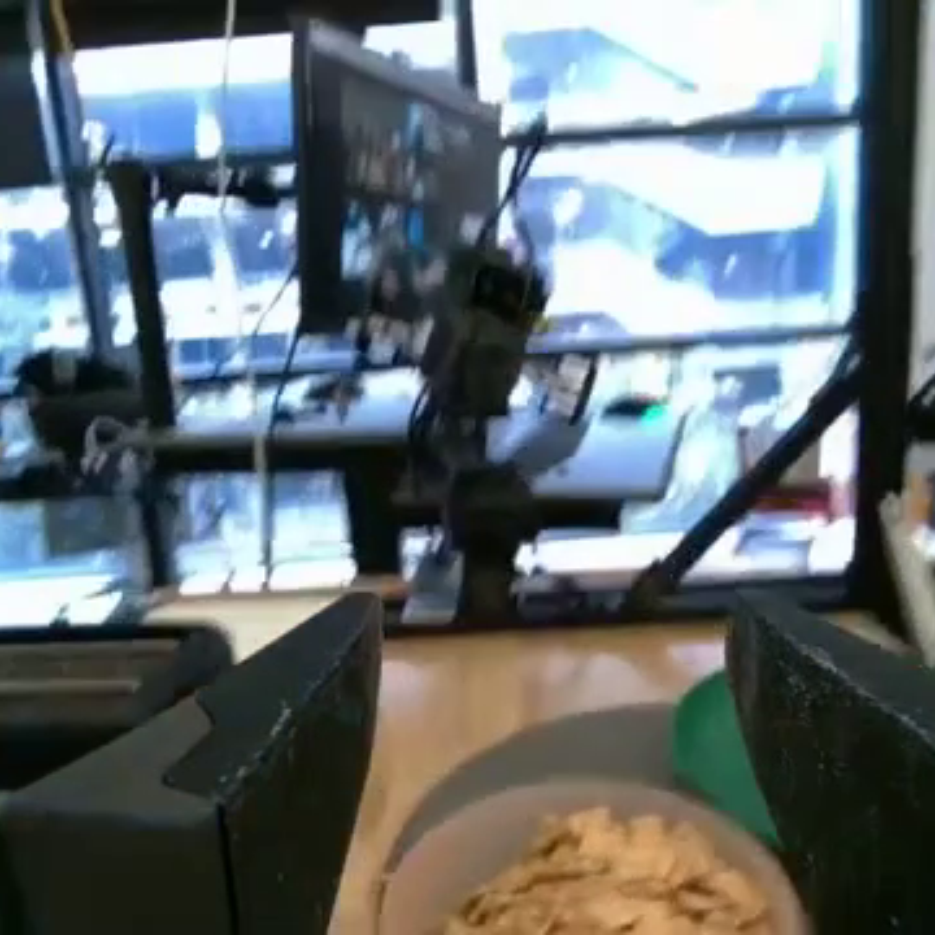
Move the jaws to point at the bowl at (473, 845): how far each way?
Just 0.4 in left and 10.0 in down.
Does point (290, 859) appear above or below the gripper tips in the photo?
Point (290, 859) appears below the gripper tips in the photo.
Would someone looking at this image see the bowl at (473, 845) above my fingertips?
No.
